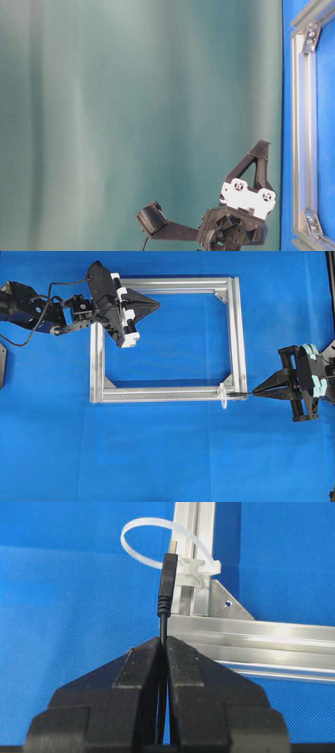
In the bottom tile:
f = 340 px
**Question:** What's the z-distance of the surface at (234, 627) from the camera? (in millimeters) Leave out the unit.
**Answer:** 213

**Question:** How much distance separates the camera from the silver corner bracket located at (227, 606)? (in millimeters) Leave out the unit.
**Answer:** 222

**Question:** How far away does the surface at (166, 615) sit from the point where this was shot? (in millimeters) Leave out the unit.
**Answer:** 164

